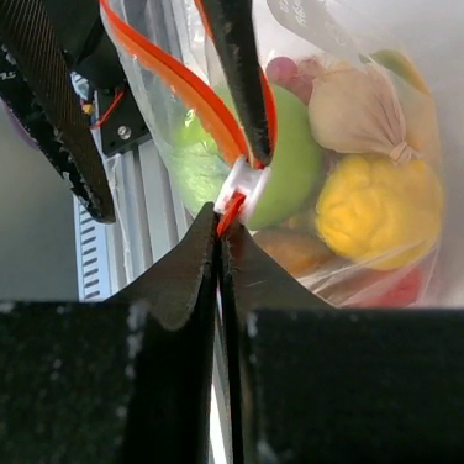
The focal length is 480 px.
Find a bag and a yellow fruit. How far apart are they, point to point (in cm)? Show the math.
Bag: at (349, 212), depth ~ 23.9 cm
Yellow fruit: at (379, 209), depth ~ 23.5 cm
Gap in the image plane ~ 1.3 cm
Depth gap = 23.9 - 23.5 = 0.4 cm
Total distance = sqrt(gap in the image plane**2 + depth gap**2) = sqrt(1.3**2 + 0.4**2) = 1.4 cm
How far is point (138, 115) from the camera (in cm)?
49.6
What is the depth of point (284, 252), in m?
0.25
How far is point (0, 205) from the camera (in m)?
0.57
